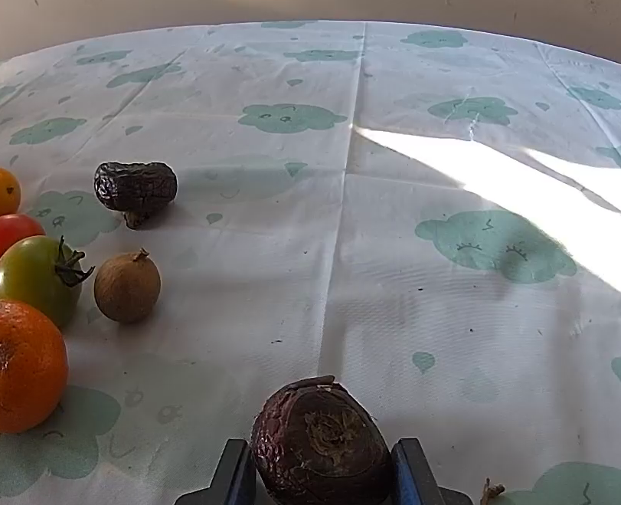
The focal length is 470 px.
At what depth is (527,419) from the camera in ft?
0.418

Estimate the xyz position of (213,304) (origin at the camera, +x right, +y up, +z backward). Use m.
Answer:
(-0.035, -0.018, -0.168)

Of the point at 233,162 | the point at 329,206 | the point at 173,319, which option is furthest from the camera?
the point at 233,162

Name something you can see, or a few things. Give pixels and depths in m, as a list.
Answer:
- table (475, 310): 0.162 m

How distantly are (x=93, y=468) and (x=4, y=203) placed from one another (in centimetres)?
16.0

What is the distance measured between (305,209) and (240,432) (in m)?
0.109

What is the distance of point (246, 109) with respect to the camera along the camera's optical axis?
0.973 ft

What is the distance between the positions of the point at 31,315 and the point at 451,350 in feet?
0.445

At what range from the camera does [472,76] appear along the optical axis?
34.9 cm

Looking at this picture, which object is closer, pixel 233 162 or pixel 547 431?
pixel 547 431

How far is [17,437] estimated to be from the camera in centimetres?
12.6

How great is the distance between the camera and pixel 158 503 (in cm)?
11.1

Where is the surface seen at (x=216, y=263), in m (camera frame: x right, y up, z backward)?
(-0.037, -0.004, -0.185)

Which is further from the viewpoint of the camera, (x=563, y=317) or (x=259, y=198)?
(x=259, y=198)

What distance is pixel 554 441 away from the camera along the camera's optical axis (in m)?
0.121

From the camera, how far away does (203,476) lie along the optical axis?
118 mm

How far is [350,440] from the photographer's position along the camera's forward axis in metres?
0.104

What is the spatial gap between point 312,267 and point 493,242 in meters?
0.078
